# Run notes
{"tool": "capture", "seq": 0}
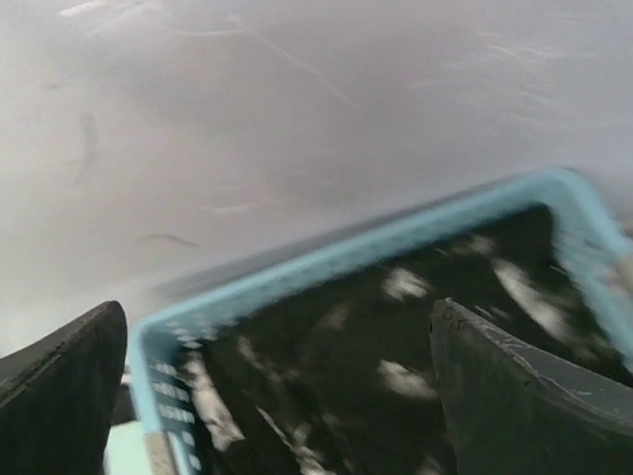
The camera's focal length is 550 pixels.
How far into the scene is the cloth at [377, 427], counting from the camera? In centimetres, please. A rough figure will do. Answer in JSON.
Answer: {"estimate_cm": 33}
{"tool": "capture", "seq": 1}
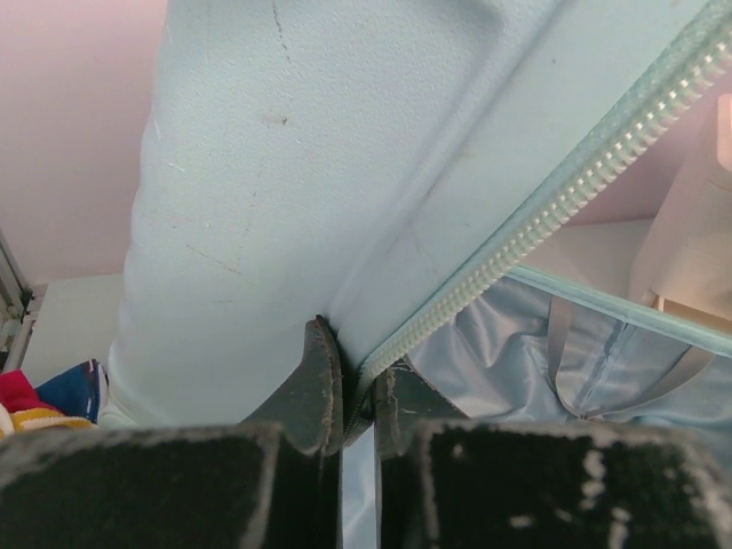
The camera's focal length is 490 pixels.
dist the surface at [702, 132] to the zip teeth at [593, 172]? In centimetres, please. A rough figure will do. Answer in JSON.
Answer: {"estimate_cm": 69}
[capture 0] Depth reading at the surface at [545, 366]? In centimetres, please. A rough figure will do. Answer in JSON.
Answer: {"estimate_cm": 10}
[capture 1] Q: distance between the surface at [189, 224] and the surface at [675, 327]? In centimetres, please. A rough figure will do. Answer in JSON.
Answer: {"estimate_cm": 53}
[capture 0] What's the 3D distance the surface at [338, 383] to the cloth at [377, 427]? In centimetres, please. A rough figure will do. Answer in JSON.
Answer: {"estimate_cm": 3}
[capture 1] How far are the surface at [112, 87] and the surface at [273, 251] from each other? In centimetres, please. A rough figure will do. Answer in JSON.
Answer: {"estimate_cm": 52}
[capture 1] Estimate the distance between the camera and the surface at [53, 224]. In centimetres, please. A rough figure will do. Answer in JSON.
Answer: {"estimate_cm": 63}
